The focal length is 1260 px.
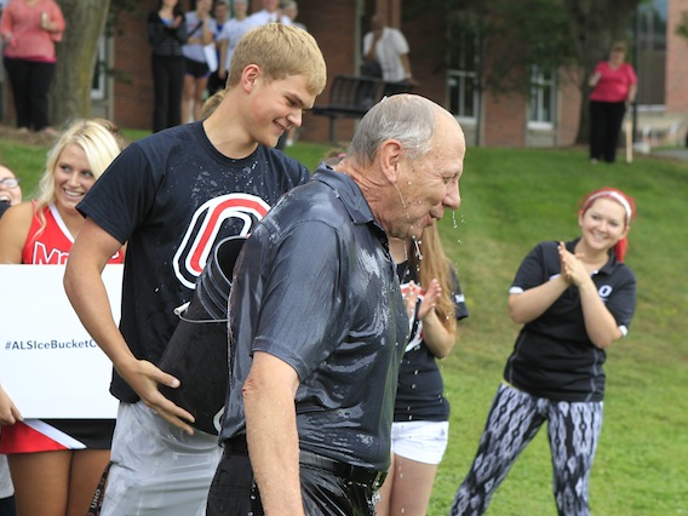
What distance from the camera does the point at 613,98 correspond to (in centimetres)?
2159

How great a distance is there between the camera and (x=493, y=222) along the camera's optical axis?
17224 mm

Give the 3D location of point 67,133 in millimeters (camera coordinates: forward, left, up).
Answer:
(5032, 1108, 497)

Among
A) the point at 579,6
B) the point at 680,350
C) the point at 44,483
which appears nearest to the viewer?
the point at 44,483

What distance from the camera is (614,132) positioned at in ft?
71.9

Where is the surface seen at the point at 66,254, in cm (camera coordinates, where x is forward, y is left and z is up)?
(503, 111, 1)

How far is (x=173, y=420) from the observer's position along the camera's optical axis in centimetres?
387

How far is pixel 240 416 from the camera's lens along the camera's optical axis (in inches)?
123

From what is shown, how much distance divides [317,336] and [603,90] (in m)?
19.5

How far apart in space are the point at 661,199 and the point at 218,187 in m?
17.4

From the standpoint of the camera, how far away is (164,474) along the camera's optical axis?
4.08 meters

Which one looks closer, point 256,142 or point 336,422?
point 336,422

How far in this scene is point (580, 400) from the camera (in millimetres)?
6288

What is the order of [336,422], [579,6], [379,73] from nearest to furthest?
1. [336,422]
2. [379,73]
3. [579,6]

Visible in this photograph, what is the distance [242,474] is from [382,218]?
0.73 m

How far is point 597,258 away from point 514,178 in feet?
44.0

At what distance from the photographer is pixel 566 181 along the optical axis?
20101mm

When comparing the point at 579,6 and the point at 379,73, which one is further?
the point at 579,6

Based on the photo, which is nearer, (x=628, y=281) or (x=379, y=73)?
(x=628, y=281)

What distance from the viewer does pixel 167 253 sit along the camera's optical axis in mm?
4038

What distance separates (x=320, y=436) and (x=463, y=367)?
9087 millimetres

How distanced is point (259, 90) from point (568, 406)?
9.74ft

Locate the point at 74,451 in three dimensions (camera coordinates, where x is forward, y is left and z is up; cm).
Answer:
(489, 105, -75)
